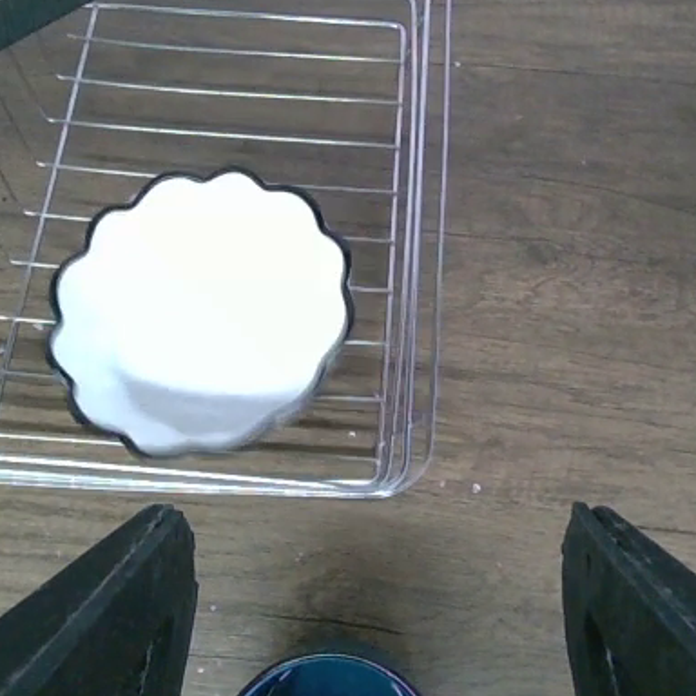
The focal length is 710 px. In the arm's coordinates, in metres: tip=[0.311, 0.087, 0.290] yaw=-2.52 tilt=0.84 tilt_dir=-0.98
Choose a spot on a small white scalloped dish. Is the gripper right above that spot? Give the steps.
Small white scalloped dish: at (203, 301)
Where the gripper would land: (358, 581)
Offset right in the picture ≈ -0.071 m
Offset up in the picture ≈ 0.114 m
Picture right, in the arm's axes = (cos(yaw), sin(yaw)) = (cos(-2.52), sin(-2.52)) = (-0.813, -0.582)
Picture up, in the arm's axes = (-sin(yaw), cos(yaw)) = (0.582, -0.813)
Move = offset right * picture right + offset up * picture up = -0.071 * (-0.813, -0.582) + 0.114 * (0.582, -0.813) = (0.124, -0.051) m
Goal = tip + move = (0.311, 0.087) + (0.124, -0.051) = (0.435, 0.036) m
Distance to move = sqrt(0.124^2 + (-0.051)^2) = 0.134 m
Lined up (within 0.02 m)? 0.134 >= 0.02, so no
